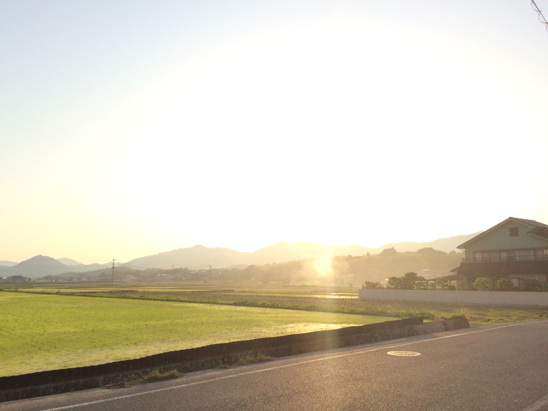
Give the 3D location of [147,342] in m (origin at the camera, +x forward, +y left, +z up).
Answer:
(16.50, 4.88, -5.32)

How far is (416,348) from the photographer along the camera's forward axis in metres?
14.7

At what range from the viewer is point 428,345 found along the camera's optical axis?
15.3m

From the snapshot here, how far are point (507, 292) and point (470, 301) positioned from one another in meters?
3.95

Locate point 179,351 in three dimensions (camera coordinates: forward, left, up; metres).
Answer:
(11.14, 2.49, -3.82)

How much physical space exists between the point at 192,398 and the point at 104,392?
212 cm

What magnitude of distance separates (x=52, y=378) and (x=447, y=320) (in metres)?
18.5

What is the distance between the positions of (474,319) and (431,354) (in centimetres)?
1874

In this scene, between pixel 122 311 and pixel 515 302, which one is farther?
pixel 515 302

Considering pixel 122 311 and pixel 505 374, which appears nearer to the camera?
pixel 505 374

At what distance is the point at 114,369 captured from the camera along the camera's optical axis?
9.88 m

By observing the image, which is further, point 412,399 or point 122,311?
point 122,311

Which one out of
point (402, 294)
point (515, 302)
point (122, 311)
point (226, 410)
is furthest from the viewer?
point (402, 294)

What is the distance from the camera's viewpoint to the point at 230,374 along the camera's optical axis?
10.6 meters

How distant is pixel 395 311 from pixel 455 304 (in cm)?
1586

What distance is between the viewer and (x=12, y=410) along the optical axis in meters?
7.67

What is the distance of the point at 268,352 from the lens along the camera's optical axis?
43.4 feet

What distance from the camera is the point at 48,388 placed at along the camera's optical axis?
29.3 feet

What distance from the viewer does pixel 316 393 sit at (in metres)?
8.52

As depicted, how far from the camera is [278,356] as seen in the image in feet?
44.0

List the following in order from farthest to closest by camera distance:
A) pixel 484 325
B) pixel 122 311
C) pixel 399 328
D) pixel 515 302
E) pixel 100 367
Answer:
pixel 515 302, pixel 122 311, pixel 484 325, pixel 399 328, pixel 100 367

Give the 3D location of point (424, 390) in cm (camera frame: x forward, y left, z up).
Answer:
(870, -307, -379)

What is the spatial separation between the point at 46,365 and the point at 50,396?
13.6ft
